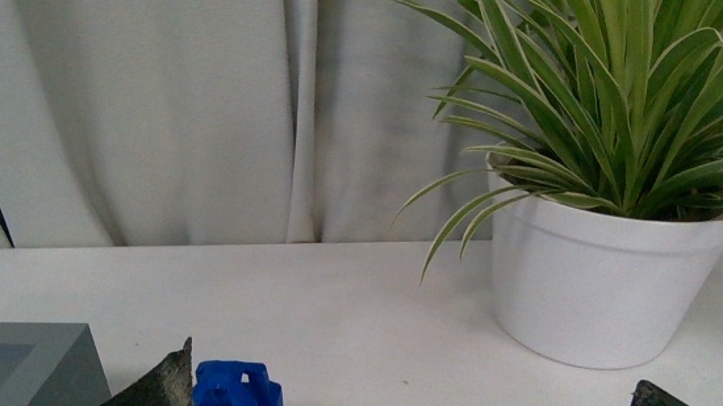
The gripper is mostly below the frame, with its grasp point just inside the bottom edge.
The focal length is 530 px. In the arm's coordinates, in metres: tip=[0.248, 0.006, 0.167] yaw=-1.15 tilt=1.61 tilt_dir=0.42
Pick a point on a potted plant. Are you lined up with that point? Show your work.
Potted plant: at (596, 270)
Where the gripper would land, going straight down: below the picture
Error right in the picture ≈ 0.148 m
Error up in the picture ≈ 0.227 m
Picture right, in the arm's axes = (cos(yaw), sin(yaw)) = (cos(-1.15), sin(-1.15)) = (0.408, -0.913)
Picture up, in the arm's axes = (-sin(yaw), cos(yaw)) = (0.913, 0.408)
Move = error right × picture right + error up × picture up = 0.148 × (0.408, -0.913) + 0.227 × (0.913, 0.408) = (0.268, -0.043) m
Target = tip + move = (0.248, 0.006) + (0.268, -0.043) = (0.516, -0.037) m
Distance to move = √(0.268² + (-0.043)²) = 0.271 m
Lined up (within 0.02 m)? 0.271 ≥ 0.02, so no
